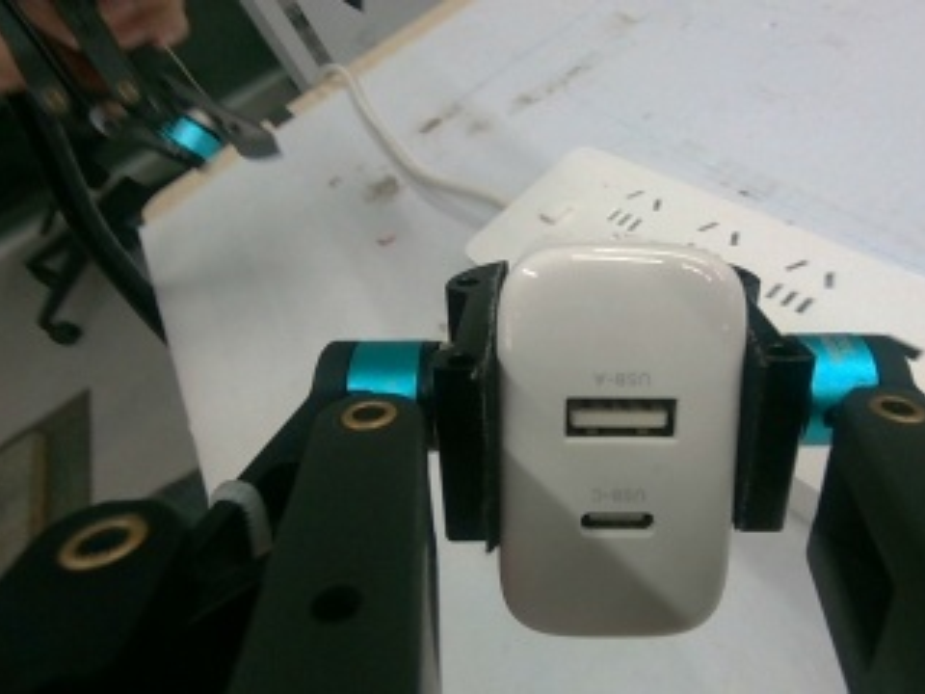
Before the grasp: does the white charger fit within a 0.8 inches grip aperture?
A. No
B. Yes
A. No
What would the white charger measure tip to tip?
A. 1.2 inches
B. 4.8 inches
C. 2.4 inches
C. 2.4 inches
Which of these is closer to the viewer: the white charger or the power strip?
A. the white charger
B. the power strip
A. the white charger
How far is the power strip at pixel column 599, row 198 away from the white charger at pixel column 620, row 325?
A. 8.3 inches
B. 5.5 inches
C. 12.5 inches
A. 8.3 inches
